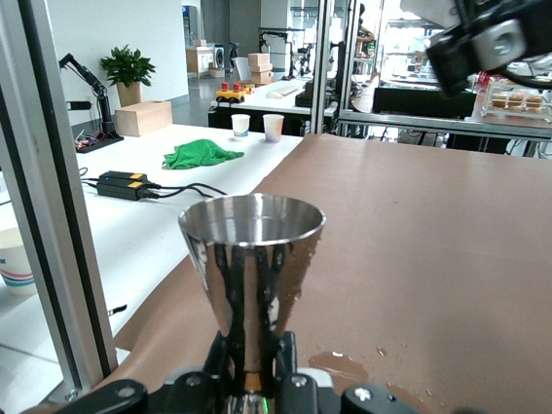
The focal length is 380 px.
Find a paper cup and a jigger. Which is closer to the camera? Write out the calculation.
Paper cup: at (6, 247), depth ~ 49.7 cm
Jigger: at (238, 260), depth ~ 10.9 cm
Depths: 10.9 < 49.7
Answer: jigger
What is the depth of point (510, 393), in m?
0.405
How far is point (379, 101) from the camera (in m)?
1.924
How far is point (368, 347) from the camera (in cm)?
46.0
